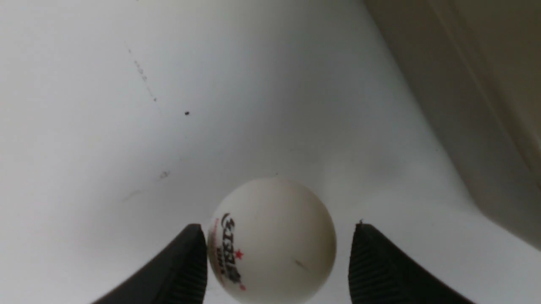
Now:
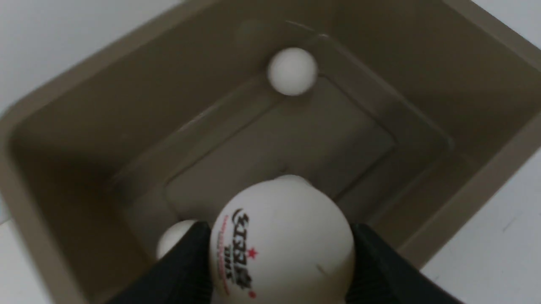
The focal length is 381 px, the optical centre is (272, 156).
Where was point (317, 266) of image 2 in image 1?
moved
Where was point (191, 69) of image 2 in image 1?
out of view
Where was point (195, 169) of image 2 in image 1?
out of view
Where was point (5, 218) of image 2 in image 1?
out of view
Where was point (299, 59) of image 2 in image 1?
out of view
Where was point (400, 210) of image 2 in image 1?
out of view
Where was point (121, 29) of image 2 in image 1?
out of view
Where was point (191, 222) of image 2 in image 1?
on the gripper
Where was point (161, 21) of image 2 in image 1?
out of view
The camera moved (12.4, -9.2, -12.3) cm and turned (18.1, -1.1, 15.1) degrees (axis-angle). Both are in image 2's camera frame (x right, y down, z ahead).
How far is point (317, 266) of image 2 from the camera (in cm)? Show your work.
Match in image 1: it moved, so can't triangulate
Depth by eye ≈ 9.2 cm
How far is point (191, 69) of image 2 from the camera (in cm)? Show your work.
Match in image 1: out of view, so can't triangulate
Depth by eye ≈ 28.4 cm
